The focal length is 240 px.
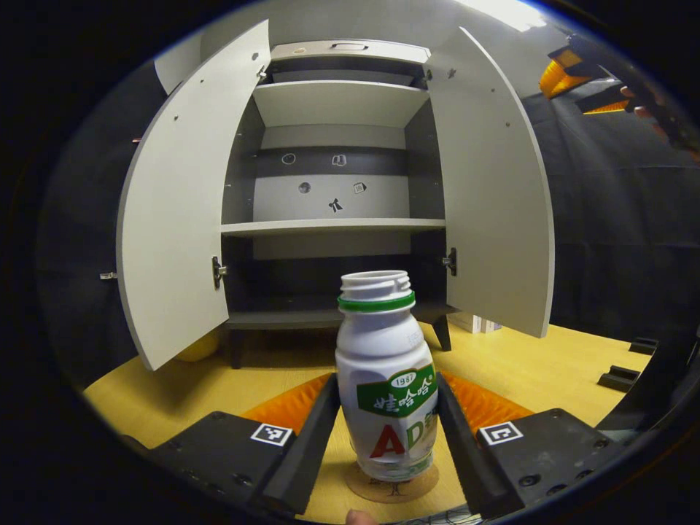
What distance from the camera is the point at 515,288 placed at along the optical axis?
27.0 cm

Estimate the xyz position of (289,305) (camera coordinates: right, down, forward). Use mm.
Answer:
(-145, 113, 534)

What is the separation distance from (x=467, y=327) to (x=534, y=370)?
0.819 ft

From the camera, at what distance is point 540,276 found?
227mm

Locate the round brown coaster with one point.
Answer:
[393,487]

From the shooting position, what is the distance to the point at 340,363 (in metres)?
0.11

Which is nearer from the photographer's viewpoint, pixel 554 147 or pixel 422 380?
pixel 422 380

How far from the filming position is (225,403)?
0.30 meters

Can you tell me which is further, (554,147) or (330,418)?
(554,147)

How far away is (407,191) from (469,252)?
432mm

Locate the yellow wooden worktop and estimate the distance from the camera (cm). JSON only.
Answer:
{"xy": [532, 364], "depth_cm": 32.1}

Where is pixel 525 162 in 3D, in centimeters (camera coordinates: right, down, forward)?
(23.4, -16.2, 22.6)

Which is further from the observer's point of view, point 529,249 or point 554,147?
point 554,147

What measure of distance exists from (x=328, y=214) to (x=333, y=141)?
29.5 centimetres

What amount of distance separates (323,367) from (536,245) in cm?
47.1

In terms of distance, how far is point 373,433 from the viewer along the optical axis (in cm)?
10.0

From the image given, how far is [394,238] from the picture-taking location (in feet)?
2.29

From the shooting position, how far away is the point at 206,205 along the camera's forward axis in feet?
1.12

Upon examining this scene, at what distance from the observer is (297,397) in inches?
4.40
